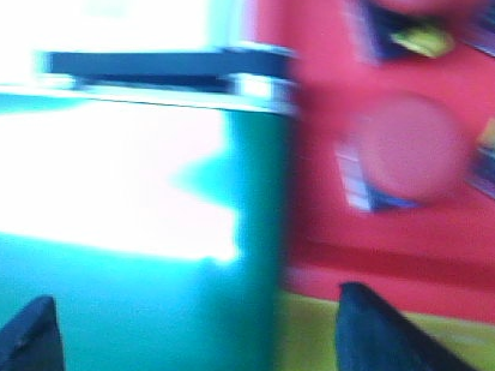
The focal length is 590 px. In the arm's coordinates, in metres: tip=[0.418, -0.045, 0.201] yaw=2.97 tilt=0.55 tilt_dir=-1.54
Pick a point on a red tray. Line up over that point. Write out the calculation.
Red tray: at (462, 257)
Going straight down, the gripper lands at: (243, 310)
Gap right in the picture ≈ 0.098 m
Gap up in the picture ≈ 0.019 m
Picture right, in the arm's axes = (cos(yaw), sin(yaw)) = (cos(2.97), sin(2.97)) = (-0.985, 0.171)
Picture up, in the arm's axes = (-sin(yaw), cos(yaw)) = (-0.171, -0.985)
Move = gap right · picture right + gap up · picture up = 0.098 · (-0.985, 0.171) + 0.019 · (-0.171, -0.985) = (-0.100, -0.002) m
Target = tip + move = (0.418, -0.045) + (-0.100, -0.002) = (0.318, -0.047) m
Distance to move = √((-0.100)² + (-0.002)²) = 0.100 m
Already lined up (within 0.02 m)? 0.100 ≥ 0.02, so no
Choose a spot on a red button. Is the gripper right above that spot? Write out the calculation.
Red button: at (414, 147)
Going straight down, the gripper lands at: (243, 310)
Gap right in the picture ≈ 0.064 m
Gap up in the picture ≈ 0.057 m
Picture right, in the arm's axes = (cos(yaw), sin(yaw)) = (cos(2.97), sin(2.97)) = (-0.985, 0.171)
Picture up, in the arm's axes = (-sin(yaw), cos(yaw)) = (-0.171, -0.985)
Move = gap right · picture right + gap up · picture up = 0.064 · (-0.985, 0.171) + 0.057 · (-0.171, -0.985) = (-0.073, -0.045) m
Target = tip + move = (0.418, -0.045) + (-0.073, -0.045) = (0.345, -0.090) m
Distance to move = √((-0.073)² + (-0.045)²) = 0.086 m
Lined up (within 0.02 m)? 0.086 ≥ 0.02, so no
